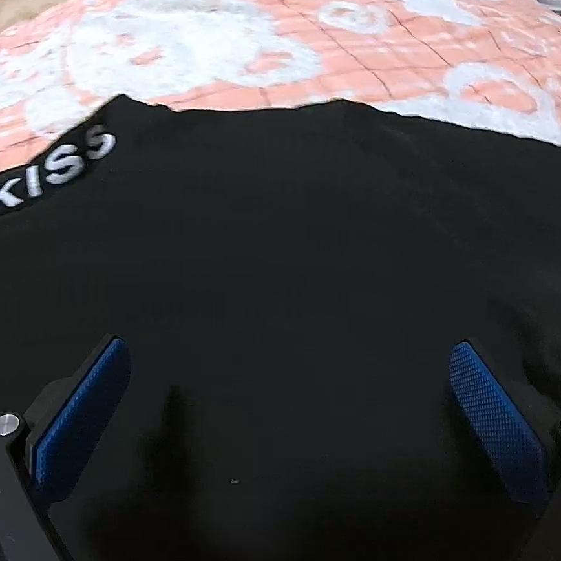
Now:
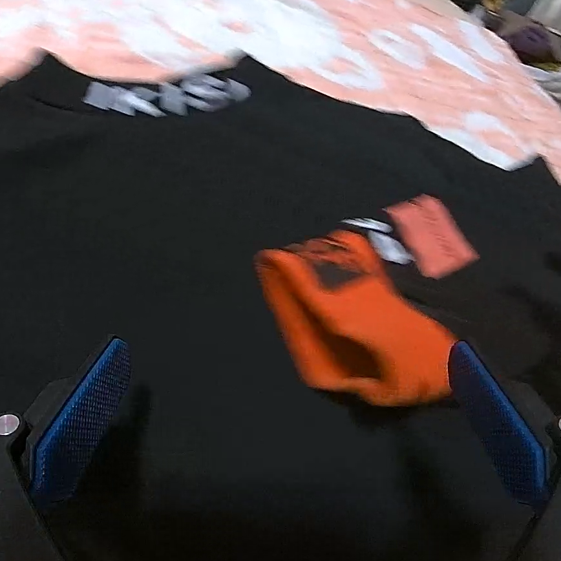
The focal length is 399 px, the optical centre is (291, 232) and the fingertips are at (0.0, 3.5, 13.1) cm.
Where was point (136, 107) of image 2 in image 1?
[3, 201]
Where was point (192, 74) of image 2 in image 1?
[52, 146]
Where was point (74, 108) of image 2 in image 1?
out of view
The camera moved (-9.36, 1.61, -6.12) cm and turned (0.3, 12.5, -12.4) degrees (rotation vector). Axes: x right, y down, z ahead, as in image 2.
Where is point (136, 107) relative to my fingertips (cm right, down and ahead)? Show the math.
Same point in image 1: (3, 201)
Lens distortion: too large to triangulate
Estimated depth ≈ 19.2 cm
Right of the camera ≈ -8.2 cm
Down from the camera ≈ -6.6 cm
From the fingertips = (right, down, depth) − fingertips = (-8.2, -6.6, 19.2) − (0.0, 3.5, 13.1) = (-8.2, -10.1, 6.1) cm
If I closed now, would that point be between the fingertips? no
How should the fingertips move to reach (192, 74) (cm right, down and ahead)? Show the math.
Same point in image 1: (52, 146)
Lens distortion: too large to triangulate
Estimated depth ≈ 21.1 cm
Right of the camera ≈ -5.6 cm
Down from the camera ≈ -9.1 cm
From the fingertips = (right, down, depth) − fingertips = (-5.6, -9.1, 21.1) − (0.0, 3.5, 13.1) = (-5.6, -12.6, 8.0) cm
If I closed now, would that point be between the fingertips? no
